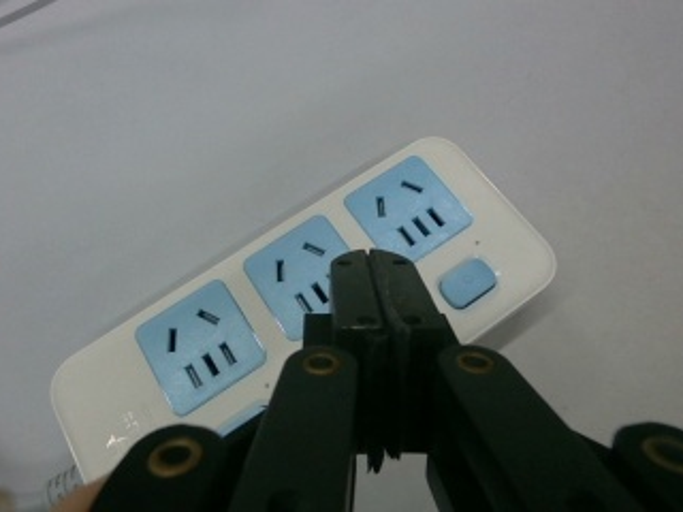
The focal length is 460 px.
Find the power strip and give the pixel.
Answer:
[306,310]

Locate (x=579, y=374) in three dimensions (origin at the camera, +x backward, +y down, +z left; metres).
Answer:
(-0.173, 0.044, -0.088)

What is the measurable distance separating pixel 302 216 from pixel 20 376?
5.04 inches

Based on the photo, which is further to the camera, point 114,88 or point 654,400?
point 114,88

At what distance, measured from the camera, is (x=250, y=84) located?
0.226 m

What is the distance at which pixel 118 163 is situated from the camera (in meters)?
0.212

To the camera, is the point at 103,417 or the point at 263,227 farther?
the point at 263,227

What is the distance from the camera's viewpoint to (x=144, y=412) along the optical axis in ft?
0.470

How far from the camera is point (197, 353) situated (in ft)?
0.490

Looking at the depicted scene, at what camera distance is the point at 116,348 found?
151mm

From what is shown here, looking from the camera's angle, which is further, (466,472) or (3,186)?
(3,186)

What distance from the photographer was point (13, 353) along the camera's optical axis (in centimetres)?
18.1

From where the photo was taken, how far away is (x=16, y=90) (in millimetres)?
230

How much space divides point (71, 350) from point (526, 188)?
0.199 meters

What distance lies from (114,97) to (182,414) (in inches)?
6.52

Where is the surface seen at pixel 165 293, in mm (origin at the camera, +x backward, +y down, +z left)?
(-188, 15, 72)

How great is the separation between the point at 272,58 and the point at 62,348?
0.164m

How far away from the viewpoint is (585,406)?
0.169 meters
